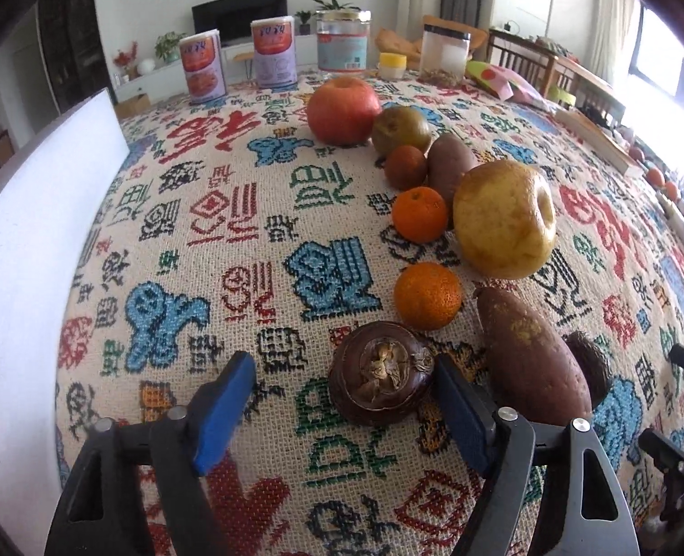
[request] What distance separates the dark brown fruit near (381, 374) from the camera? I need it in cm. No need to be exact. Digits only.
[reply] 9
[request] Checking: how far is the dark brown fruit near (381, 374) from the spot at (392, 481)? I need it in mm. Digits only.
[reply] 48
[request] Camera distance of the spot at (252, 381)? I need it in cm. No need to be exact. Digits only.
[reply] 11
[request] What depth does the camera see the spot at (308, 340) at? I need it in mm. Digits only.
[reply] 126
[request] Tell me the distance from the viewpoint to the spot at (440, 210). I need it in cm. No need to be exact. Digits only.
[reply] 14
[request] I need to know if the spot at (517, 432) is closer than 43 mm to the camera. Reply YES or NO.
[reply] NO.
